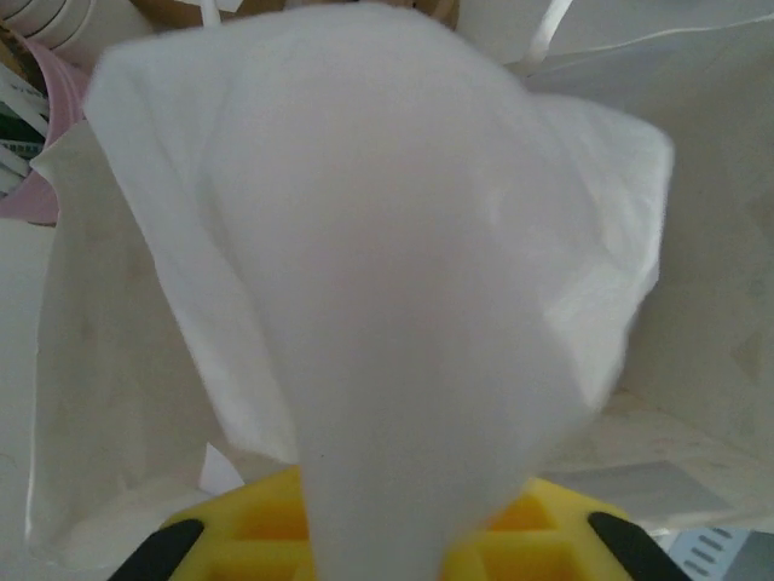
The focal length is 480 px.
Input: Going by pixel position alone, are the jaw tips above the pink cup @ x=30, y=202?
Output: No
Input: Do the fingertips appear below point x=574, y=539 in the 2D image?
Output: No
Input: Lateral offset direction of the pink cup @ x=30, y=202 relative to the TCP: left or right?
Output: Left
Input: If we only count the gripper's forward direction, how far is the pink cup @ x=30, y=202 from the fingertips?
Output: About 198 mm
